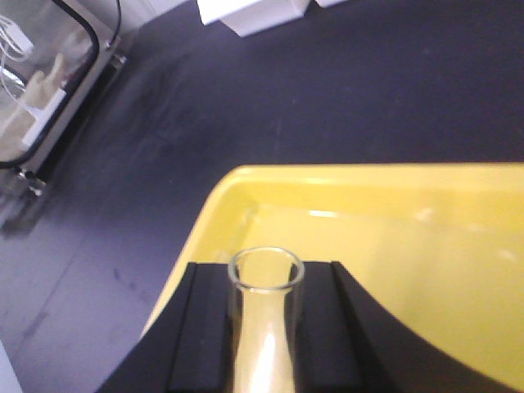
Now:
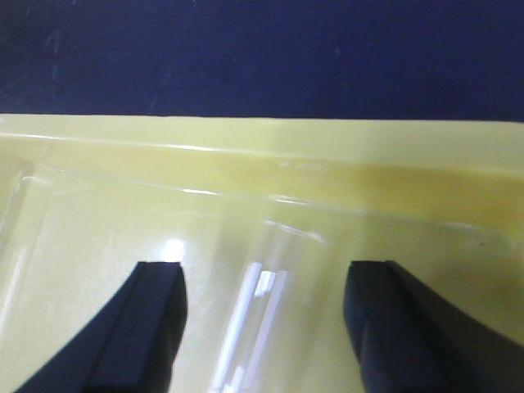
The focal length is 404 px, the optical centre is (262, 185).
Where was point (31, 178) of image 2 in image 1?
[255, 216]
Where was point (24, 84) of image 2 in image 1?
[250, 153]
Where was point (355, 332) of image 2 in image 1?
on the gripper
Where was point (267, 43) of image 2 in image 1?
[462, 126]
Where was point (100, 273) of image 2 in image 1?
hidden
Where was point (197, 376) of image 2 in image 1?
hidden
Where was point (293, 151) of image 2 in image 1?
[502, 185]
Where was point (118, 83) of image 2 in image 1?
[331, 153]
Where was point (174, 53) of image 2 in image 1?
[381, 133]
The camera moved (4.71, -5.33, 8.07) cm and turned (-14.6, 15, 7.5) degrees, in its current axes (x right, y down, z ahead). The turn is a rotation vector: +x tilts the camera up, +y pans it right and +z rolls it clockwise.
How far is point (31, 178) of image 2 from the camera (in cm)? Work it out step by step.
Same point in image 1: (255, 216)
Lens distortion: small
Without the rotation = (255, 216) rotated by (14.6, -15, -7.5) degrees = (143, 119)
Shift in x = 143 − 31 = 112 px
Pixels from centre = 143 − 262 = -119 px
Depth = (focal length × move right − pixels from centre × move ahead) ÷ shift = (404 × 4.71 − (-119) × 8.07) ÷ 112 = (1902.84 − (-960.33)) ÷ 112 = 2863.17 ÷ 112 = 25.6 cm
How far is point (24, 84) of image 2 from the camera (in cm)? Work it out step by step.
Same point in image 1: (250, 153)
Lens distortion: small
Without the rotation = (250, 153) rotated by (14.6, -15, -7.5) degrees = (125, 50)
Shift in x = 125 − 24 = 101 px
Pixels from centre = 125 − 262 = -137 px
Depth = (focal length × move right − pixels from centre × move ahead) ÷ shift = (404 × 4.71 − (-137) × 8.07) ÷ 101 = (1902.84 − (-1105.59)) ÷ 101 = 3008.43 ÷ 101 = 29.8 cm
